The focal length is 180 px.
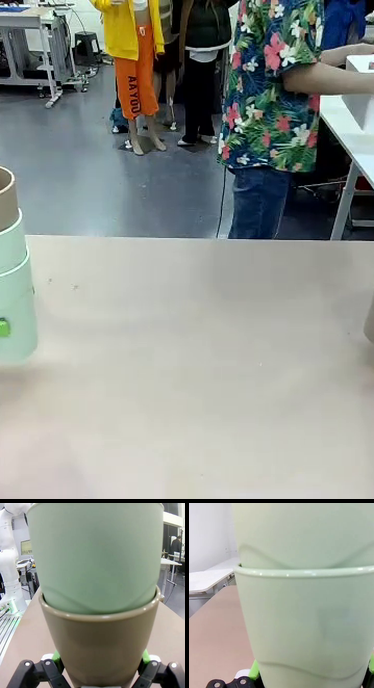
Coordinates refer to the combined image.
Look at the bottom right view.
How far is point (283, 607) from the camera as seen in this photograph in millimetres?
68

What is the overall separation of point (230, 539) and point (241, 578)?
3575mm

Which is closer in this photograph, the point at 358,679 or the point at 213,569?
the point at 358,679

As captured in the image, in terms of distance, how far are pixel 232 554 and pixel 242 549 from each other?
3570 millimetres

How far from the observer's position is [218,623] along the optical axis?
587 mm

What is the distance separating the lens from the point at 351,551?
6.0cm

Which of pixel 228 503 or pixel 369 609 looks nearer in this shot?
pixel 369 609

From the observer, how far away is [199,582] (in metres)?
1.200

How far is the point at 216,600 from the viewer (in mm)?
798

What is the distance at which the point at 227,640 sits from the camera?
0.493m

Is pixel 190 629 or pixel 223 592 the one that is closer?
pixel 190 629

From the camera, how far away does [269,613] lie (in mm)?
71

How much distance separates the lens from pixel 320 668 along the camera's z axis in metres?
0.076

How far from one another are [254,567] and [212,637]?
501 mm

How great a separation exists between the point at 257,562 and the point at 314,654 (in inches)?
1.76

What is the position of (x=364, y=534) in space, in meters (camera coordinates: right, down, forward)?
(0.030, -0.022, 0.058)

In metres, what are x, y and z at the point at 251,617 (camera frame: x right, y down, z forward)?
(-0.013, 0.010, 0.080)
